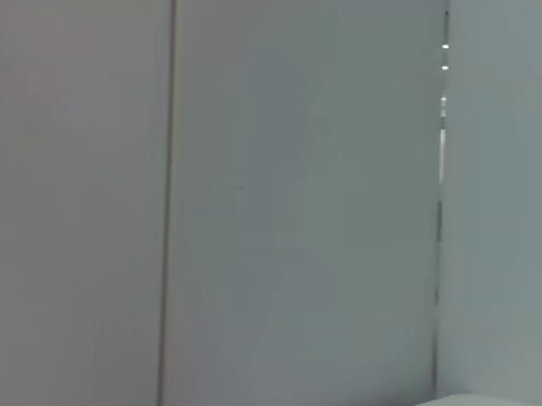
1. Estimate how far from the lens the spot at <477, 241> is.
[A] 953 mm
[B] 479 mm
[A] 953 mm
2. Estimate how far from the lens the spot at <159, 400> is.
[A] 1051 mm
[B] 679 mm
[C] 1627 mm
[B] 679 mm
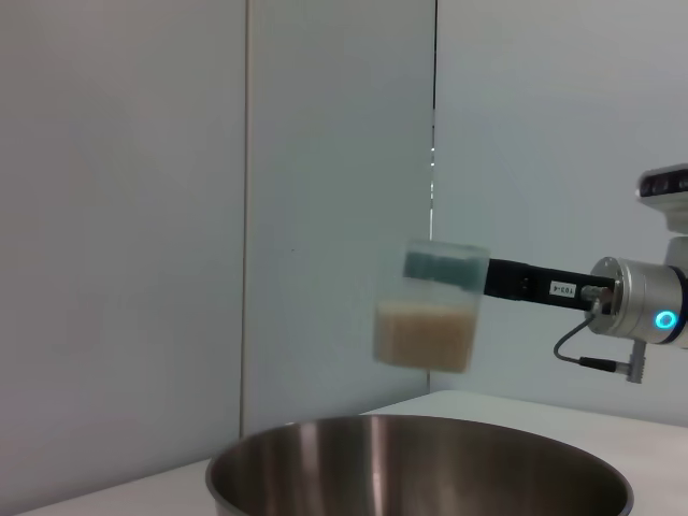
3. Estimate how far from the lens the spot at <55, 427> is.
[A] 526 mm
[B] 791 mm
[A] 526 mm
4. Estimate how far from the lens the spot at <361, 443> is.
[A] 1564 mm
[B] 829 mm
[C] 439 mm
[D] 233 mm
[C] 439 mm
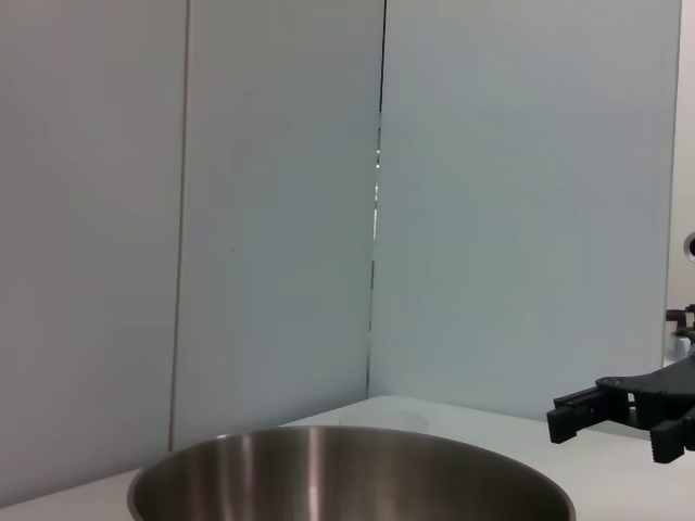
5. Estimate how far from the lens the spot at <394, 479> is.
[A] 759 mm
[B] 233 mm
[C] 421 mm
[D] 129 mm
[C] 421 mm
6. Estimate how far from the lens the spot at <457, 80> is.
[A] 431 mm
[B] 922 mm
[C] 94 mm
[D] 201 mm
[B] 922 mm
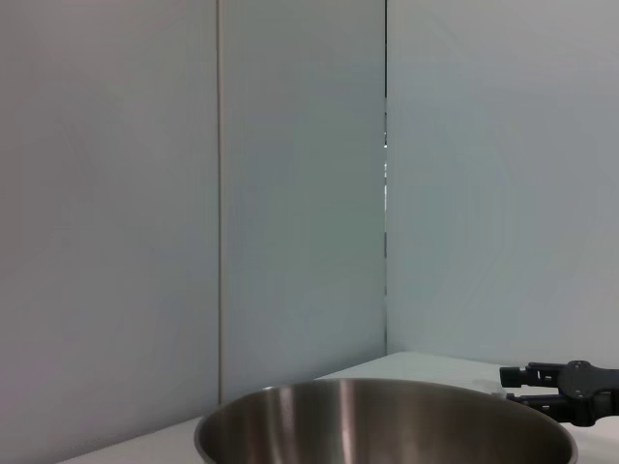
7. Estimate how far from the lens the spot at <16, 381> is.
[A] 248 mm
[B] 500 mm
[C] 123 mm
[B] 500 mm
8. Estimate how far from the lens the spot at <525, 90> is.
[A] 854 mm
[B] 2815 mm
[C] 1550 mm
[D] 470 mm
[A] 854 mm
